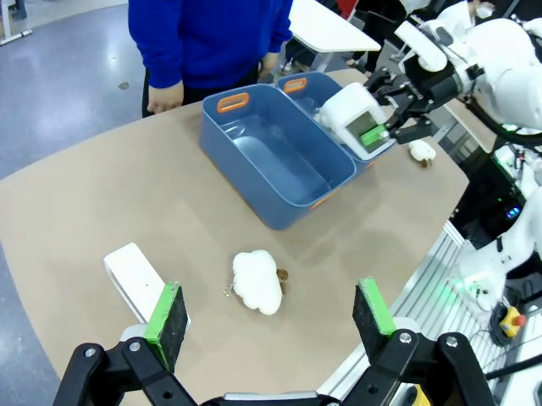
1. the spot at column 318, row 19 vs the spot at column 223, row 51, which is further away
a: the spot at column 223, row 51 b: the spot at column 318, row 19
b: the spot at column 318, row 19
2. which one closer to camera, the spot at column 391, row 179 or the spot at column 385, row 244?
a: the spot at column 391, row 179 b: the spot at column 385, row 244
b: the spot at column 385, row 244
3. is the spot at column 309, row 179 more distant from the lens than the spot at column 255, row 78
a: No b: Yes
a: No
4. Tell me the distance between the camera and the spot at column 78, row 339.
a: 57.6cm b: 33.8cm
b: 33.8cm
